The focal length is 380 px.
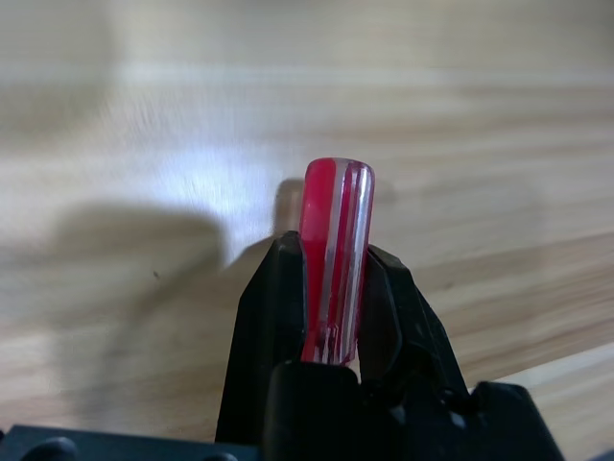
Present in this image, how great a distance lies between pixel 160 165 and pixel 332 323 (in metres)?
0.09

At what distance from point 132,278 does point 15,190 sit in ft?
0.15

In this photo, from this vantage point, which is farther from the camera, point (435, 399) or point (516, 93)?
point (516, 93)

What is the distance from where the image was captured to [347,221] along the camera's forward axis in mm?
111

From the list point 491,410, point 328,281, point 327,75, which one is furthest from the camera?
point 327,75

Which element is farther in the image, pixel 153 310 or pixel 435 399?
pixel 153 310

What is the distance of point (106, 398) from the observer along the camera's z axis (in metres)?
0.13

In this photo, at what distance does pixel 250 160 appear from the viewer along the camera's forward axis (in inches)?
5.88

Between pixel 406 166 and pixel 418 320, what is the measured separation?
96 millimetres

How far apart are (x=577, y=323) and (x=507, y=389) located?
0.537 ft

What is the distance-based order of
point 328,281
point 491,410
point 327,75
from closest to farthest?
1. point 491,410
2. point 328,281
3. point 327,75

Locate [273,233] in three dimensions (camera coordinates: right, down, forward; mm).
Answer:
(-11, 0, 150)

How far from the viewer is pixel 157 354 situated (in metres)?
0.14

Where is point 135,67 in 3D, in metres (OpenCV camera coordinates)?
(-0.061, -0.061, 0.140)

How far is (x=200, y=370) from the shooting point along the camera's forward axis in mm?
139

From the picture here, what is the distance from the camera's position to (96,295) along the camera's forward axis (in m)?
0.13

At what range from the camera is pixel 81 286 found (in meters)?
0.13

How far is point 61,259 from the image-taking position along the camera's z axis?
12.9 centimetres

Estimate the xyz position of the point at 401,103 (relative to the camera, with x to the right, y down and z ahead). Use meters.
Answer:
(0.044, -0.058, 0.169)

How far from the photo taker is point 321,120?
0.16 meters

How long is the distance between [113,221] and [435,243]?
0.13 metres

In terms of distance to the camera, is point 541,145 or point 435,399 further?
point 541,145

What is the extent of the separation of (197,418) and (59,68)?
0.13 m
